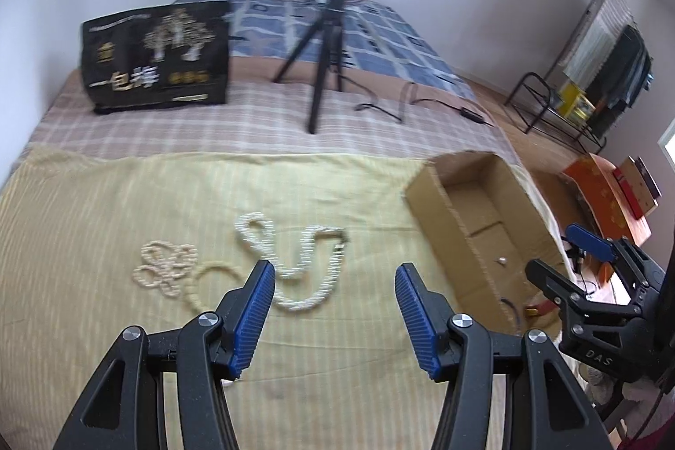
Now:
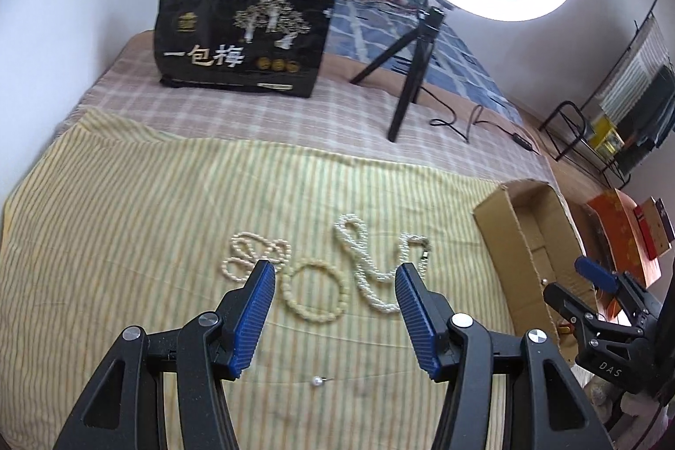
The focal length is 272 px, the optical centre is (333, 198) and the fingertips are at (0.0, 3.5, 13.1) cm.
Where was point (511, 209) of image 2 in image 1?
[438, 185]
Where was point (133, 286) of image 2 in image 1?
[70, 298]
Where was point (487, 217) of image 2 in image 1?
[418, 198]
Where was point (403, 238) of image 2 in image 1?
[309, 231]
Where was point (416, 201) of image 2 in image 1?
[331, 191]
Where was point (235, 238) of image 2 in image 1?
[146, 247]
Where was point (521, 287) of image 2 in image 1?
[463, 271]
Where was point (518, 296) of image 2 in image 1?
[462, 281]
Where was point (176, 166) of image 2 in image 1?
[101, 187]
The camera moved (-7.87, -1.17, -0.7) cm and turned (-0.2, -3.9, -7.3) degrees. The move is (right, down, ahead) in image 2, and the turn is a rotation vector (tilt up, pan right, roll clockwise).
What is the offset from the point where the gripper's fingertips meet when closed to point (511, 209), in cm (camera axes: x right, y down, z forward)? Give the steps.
Match in image 1: (438, 185)
Lens distortion: too large to triangulate
Estimated depth ≈ 26.4 cm
Right of the camera ≈ 20.6 cm
Down from the camera ≈ 1.2 cm
Offset = (right, down, depth) - fingertips = (20.6, 1.2, 26.4) - (0.0, 3.5, 13.1) = (20.6, -2.3, 13.3) cm
Would closing now pinch that exact spot? no
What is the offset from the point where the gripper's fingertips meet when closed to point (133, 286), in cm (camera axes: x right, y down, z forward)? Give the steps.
Match in image 1: (70, 298)
Lens distortion: too large to triangulate
Estimated depth ≈ 17.3 cm
Right of the camera ≈ -16.8 cm
Down from the camera ≈ 7.4 cm
Offset = (right, down, depth) - fingertips = (-16.8, 7.4, 17.3) - (0.0, 3.5, 13.1) = (-16.8, 3.9, 4.2) cm
Would closing now pinch that exact spot? no
